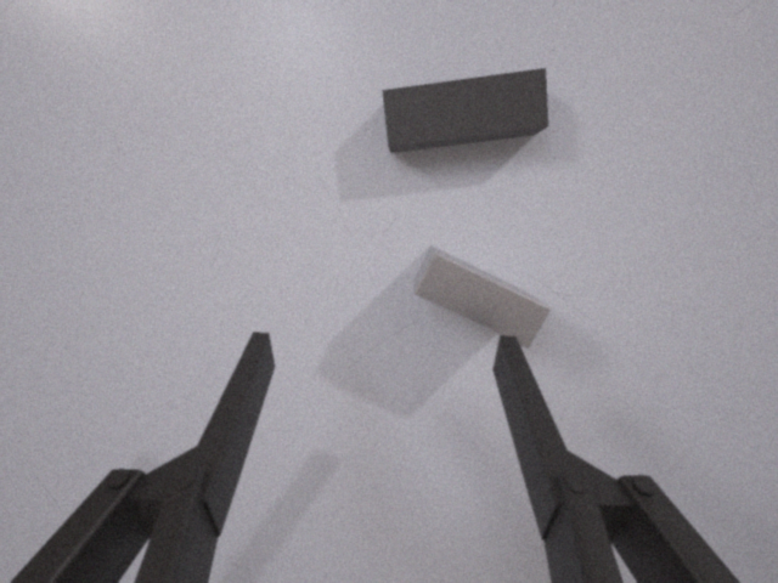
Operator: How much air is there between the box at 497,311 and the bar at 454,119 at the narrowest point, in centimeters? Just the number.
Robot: 4.4
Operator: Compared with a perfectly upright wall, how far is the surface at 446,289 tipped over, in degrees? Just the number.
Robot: 90
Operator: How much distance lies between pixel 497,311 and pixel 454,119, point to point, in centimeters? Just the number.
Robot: 8.0
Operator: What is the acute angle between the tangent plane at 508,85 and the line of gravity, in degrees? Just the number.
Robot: 90
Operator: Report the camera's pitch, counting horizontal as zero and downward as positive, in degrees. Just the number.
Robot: 79
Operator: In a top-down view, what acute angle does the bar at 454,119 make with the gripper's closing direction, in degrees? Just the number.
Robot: 7
